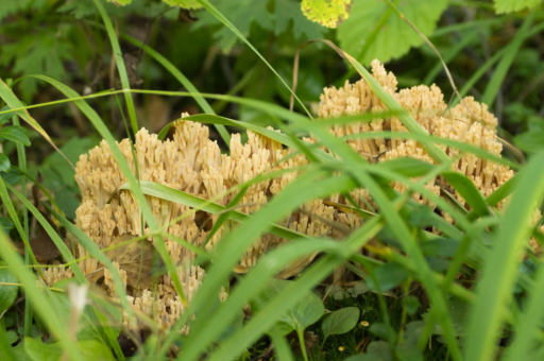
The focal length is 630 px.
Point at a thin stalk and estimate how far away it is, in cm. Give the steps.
Position in the image: (27, 230)
Endpoints: (16, 116), (29, 334)
Size in the image = √((29 − 16)² + (334 − 116)²) = 218 px
Real size ≈ 12.1 cm
Distance from the camera = focal length × real size / size in the image = 630 × 12.1 / 218 = 35.0 cm
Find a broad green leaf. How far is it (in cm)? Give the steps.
Position in the image: (295, 311)
Endpoints: (261, 294), (318, 319)
Size in the image = √((318 − 261)² + (319 − 294)²) = 62 px
Real size ≈ 2.9 cm
Distance from the camera = focal length × real size / size in the image = 630 × 2.9 / 62 = 29.5 cm
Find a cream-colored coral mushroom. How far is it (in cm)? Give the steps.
Position in the image: (434, 124)
Endpoints: (323, 95), (512, 171)
Size in the image = √((512 − 323)² + (171 − 95)²) = 204 px
Real size ≈ 11.6 cm
Distance from the camera = focal length × real size / size in the image = 630 × 11.6 / 204 = 35.8 cm
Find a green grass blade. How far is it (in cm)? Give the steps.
Position in the image: (126, 173)
Endpoints: (44, 75), (184, 301)
Size in the image = √((184 − 44)² + (301 − 75)²) = 266 px
Real size ≈ 11.5 cm
Distance from the camera = focal length × real size / size in the image = 630 × 11.5 / 266 = 27.2 cm
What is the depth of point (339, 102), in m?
0.364
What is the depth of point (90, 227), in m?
0.323
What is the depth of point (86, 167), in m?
0.343
